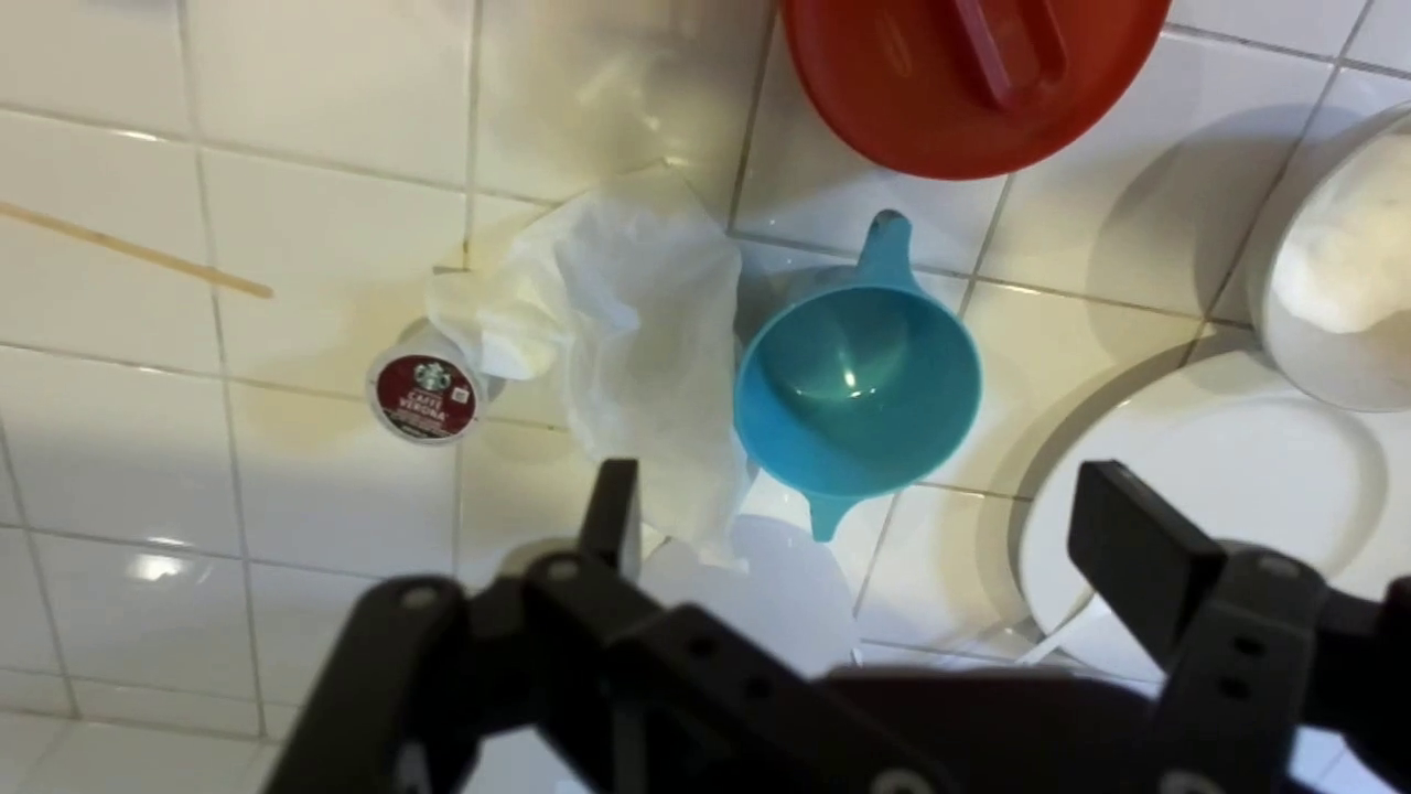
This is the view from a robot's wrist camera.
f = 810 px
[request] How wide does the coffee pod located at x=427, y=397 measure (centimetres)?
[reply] 4.6
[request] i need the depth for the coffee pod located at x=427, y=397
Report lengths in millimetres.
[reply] 336
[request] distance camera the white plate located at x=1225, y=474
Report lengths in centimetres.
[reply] 40.0
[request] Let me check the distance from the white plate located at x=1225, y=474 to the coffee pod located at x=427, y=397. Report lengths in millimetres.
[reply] 380
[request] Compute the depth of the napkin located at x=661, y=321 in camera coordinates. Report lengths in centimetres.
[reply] 37.1
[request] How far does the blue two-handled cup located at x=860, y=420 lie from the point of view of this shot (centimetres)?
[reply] 37.2
